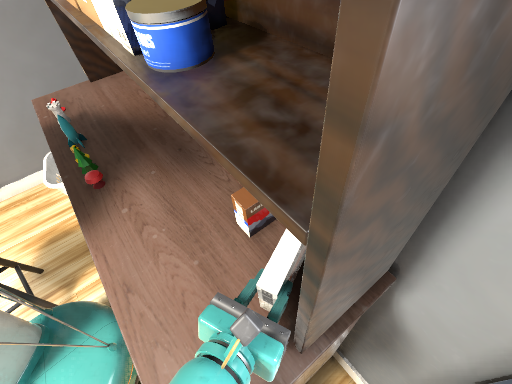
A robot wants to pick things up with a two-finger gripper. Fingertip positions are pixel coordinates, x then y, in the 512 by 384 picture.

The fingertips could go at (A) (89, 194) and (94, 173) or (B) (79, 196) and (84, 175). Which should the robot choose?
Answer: A

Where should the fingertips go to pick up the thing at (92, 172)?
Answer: [[84, 189], [109, 175]]

